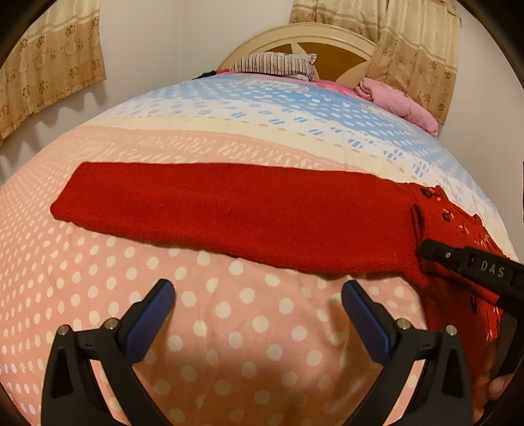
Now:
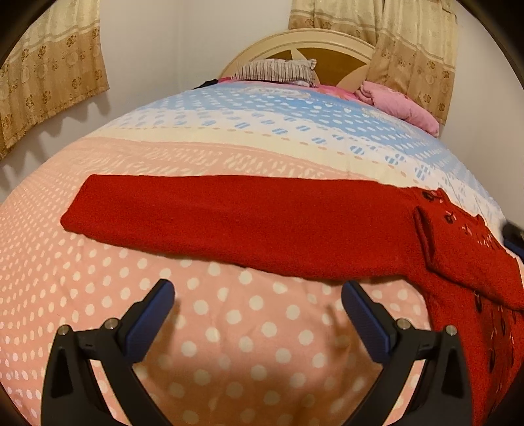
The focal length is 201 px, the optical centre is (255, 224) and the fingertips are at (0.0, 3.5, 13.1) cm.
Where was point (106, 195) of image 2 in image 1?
[97, 183]
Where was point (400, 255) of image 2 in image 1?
[397, 252]
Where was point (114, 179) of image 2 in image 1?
[105, 166]
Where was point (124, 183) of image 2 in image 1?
[116, 170]
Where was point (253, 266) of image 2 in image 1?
[244, 256]
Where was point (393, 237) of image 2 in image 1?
[390, 233]
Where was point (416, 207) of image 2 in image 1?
[413, 204]
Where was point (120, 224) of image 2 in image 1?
[109, 212]
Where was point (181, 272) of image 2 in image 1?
[169, 262]
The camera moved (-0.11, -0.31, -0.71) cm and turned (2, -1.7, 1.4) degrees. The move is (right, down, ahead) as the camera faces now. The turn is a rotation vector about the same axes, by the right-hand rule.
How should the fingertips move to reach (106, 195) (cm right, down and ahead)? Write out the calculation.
In image 1: (97, 183)
Lens distortion: too large to triangulate
Depth ≈ 18.4 cm
Right of the camera ≈ -17.2 cm
Down from the camera ≈ -3.3 cm
Offset = (right, down, depth) - fingertips = (-17.2, -3.3, 18.4) - (0.0, 3.5, 13.1) = (-17.2, -6.8, 5.3) cm
Between the fingers? no
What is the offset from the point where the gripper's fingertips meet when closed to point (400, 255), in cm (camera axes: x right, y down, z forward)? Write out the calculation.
In image 1: (397, 252)
Lens distortion: too large to triangulate
Depth ≈ 14.5 cm
Right of the camera ≈ 13.1 cm
Down from the camera ≈ 2.8 cm
Offset = (right, down, depth) - fingertips = (13.1, 2.8, 14.5) - (0.0, 3.5, 13.1) = (13.1, -0.7, 1.4) cm
Between the fingers? no
